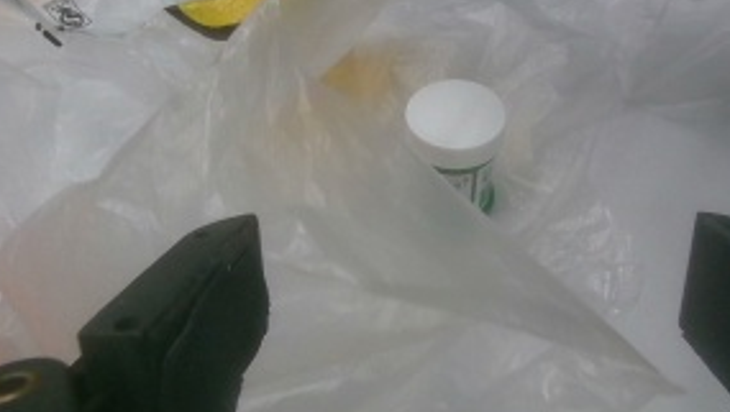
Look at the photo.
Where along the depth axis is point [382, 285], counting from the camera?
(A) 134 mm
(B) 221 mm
B
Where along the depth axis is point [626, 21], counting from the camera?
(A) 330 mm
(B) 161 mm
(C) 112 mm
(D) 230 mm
A
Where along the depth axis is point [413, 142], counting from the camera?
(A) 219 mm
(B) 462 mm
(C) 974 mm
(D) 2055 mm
A
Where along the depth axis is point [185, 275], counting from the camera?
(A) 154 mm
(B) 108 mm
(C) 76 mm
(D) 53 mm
C
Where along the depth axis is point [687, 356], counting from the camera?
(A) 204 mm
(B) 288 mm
A
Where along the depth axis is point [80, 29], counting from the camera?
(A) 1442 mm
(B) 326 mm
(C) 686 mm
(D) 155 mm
B
